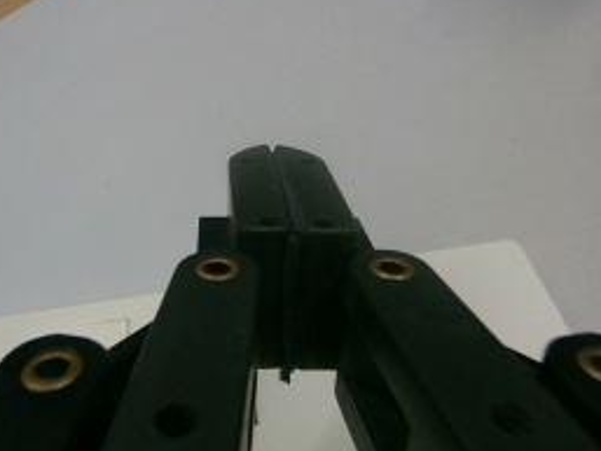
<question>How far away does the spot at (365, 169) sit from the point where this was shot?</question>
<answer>It's roughly 0.220 m from the lens.</answer>
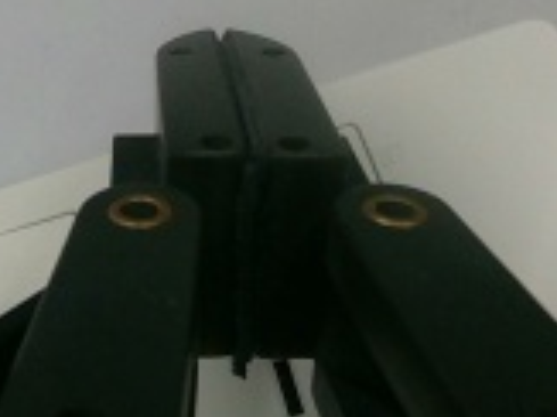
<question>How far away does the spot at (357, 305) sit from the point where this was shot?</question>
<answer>It's roughly 0.075 m from the lens.</answer>
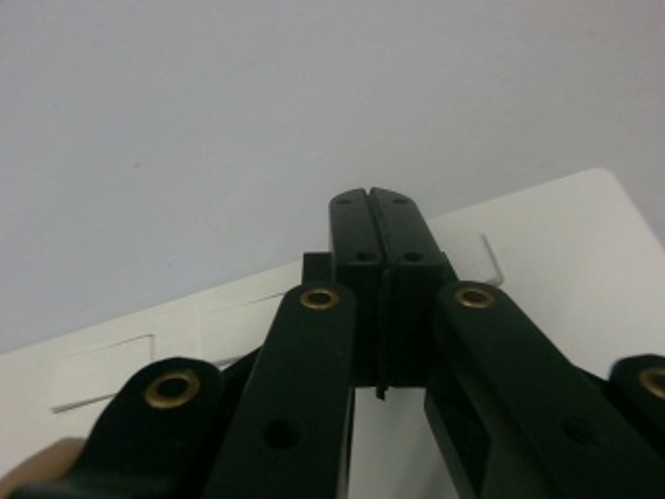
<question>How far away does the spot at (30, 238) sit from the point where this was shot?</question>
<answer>It's roughly 0.186 m from the lens.</answer>
